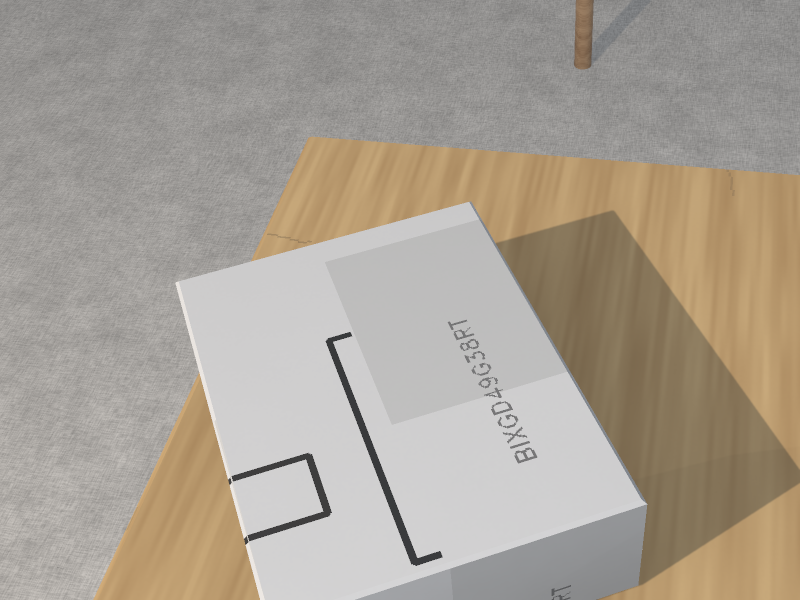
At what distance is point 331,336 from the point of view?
244 mm

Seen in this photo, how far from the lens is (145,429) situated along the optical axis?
145.1cm

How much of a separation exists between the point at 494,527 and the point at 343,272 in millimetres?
74

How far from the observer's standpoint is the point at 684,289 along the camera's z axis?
0.935ft

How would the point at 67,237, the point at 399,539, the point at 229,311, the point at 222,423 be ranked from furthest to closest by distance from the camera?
the point at 67,237
the point at 229,311
the point at 222,423
the point at 399,539

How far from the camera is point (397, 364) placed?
23.7 centimetres

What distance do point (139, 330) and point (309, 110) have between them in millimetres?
517

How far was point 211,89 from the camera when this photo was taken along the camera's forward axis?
1965 millimetres

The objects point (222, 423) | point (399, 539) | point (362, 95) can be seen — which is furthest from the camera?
point (362, 95)

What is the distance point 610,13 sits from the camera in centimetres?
202.9

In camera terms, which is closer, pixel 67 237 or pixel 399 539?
pixel 399 539

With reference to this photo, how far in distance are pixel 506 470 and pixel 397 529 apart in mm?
23

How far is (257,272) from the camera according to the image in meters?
0.26

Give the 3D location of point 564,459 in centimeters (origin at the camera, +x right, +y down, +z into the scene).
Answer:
(3.0, 2.9, 21.7)

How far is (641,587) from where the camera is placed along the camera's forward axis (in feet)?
0.75

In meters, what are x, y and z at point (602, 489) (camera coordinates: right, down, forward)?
(0.036, 0.034, 0.211)

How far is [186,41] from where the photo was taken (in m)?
2.08

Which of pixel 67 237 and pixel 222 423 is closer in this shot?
pixel 222 423

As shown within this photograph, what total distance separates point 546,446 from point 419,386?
2.9 cm

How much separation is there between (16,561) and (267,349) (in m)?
1.19

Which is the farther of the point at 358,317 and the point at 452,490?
the point at 358,317

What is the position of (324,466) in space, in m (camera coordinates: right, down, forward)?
(-0.014, 0.031, 0.220)
